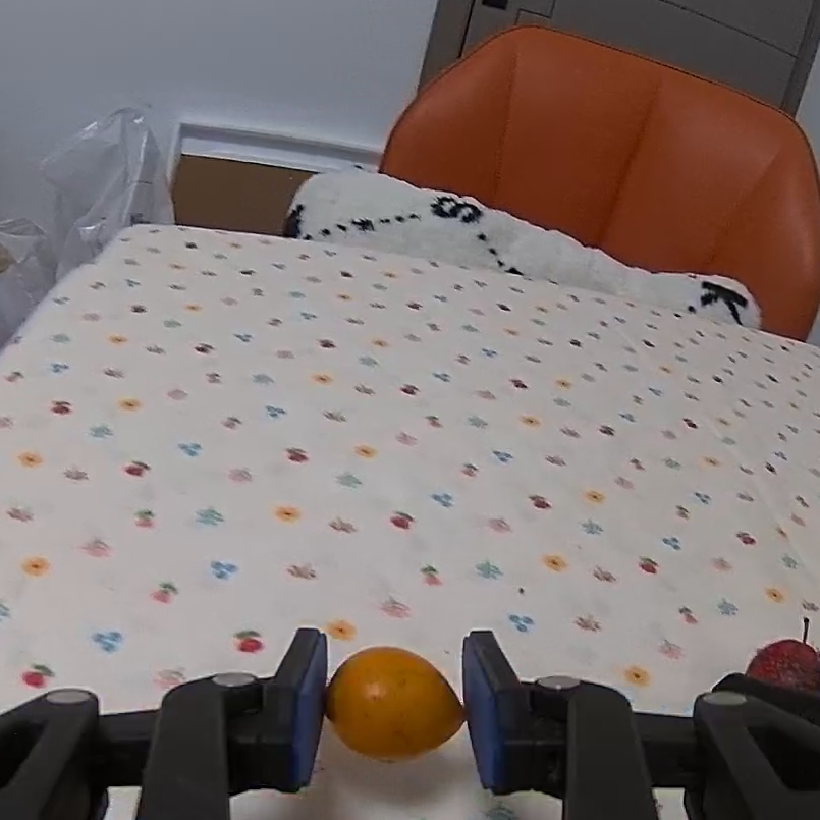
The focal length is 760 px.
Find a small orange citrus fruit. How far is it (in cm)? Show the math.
Pixel: (394, 704)
Endpoints: (342, 742), (437, 668)
Size in pixels = sqrt((437 - 342)**2 + (742 - 668)**2) = 120 px
Real size ~ 2.3 cm
Distance = focal length * real size / size in pixels = 760 * 2.3 / 120 = 14.6 cm
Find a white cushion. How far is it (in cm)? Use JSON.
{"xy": [509, 246], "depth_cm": 69.8}
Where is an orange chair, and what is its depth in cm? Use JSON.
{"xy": [621, 154], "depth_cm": 75.3}
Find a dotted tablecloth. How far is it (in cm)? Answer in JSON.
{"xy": [407, 419], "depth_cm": 30.1}
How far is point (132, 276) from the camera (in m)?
0.36
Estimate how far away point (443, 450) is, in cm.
29.0
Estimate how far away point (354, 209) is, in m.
0.71
